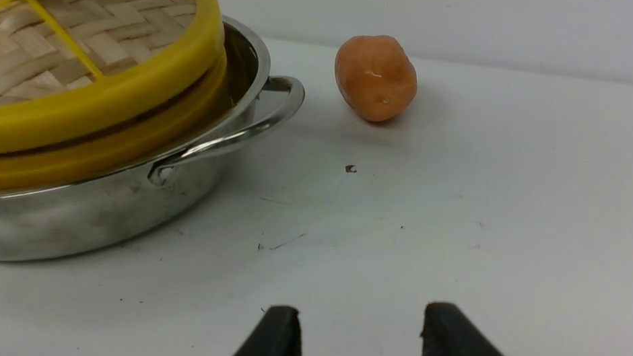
depth reading for the spot at (121, 128) - 29.9 cm
the spot at (575, 108) depth - 46.0 cm
range to the spot at (112, 253) - 34.3 cm
range the spot at (229, 339) to the spot at (19, 122) - 13.7 cm
direct distance the spot at (575, 108)–the spot at (121, 128) - 33.3 cm
the spot at (436, 73) range from camera - 50.9 cm
the spot at (77, 122) ↔ the spot at (112, 253) distance - 9.3 cm
distance from camera to the spot at (77, 122) - 28.0 cm
